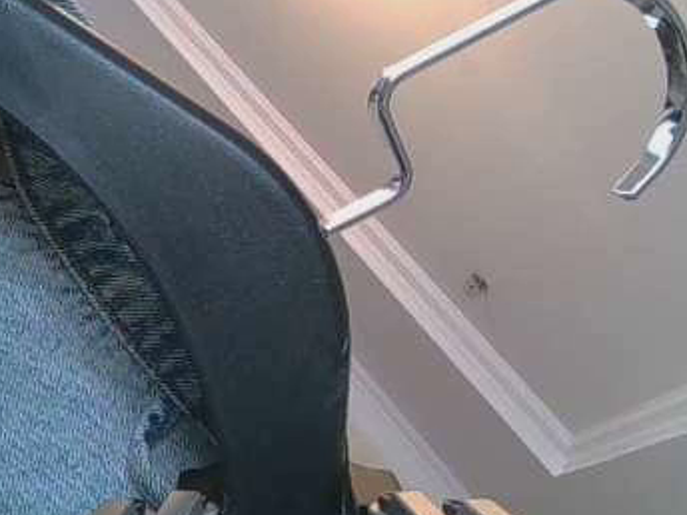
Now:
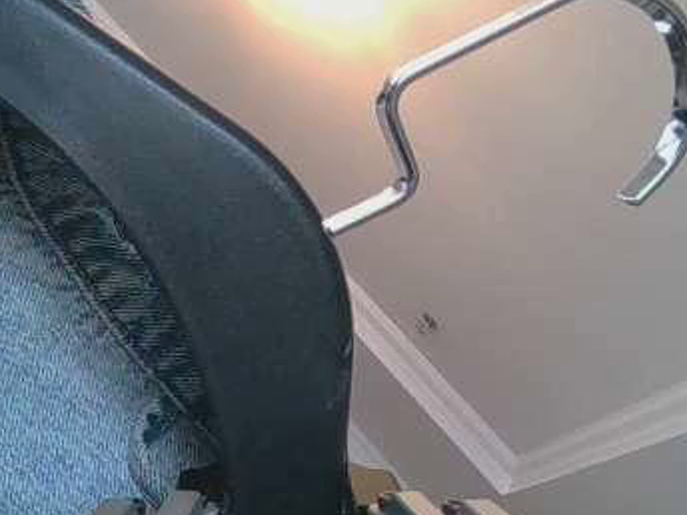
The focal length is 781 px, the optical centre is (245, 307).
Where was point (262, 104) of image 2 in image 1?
[296, 47]
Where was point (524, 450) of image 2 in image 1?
[577, 428]
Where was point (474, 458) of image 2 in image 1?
[523, 435]
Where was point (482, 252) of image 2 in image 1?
[540, 199]
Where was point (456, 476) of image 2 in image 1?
[502, 456]
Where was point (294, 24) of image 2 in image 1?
out of view
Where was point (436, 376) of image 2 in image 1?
[482, 346]
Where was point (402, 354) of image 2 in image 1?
[445, 322]
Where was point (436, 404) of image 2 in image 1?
[482, 376]
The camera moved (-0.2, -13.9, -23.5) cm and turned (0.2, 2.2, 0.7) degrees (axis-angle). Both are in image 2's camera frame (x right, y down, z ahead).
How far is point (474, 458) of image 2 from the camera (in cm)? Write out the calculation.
Same point in image 1: (523, 435)
Lens distortion: small
With the camera's turn undone = (523, 435) rotated by (-0.2, -2.2, -0.7) degrees = (491, 433)
Parallax in y = 433 − 458 = -25 px
Pixels from centre = 433 − 307 = 126 px
Depth = (focal length × move down − pixels from centre × move ahead) / parallax = (781 × (-13.9) − 126 × (-23.5)) / (-25) = (-10855.9 − (-2961)) / (-25) = -7894.9 / (-25) = 315.8 cm
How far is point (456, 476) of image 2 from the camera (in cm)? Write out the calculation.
Same point in image 1: (502, 456)
Lens distortion: small
With the camera's turn undone = (502, 456) rotated by (-0.2, -2.2, -0.7) degrees = (471, 454)
Parallax in y = 454 − 476 = -22 px
Pixels from centre = 454 − 307 = 147 px
Depth = (focal length × move down − pixels from centre × move ahead) / parallax = (781 × (-13.9) − 147 × (-23.5)) / (-22) = (-10855.9 − (-3454.5)) / (-22) = -7401.4 / (-22) = 336.4 cm
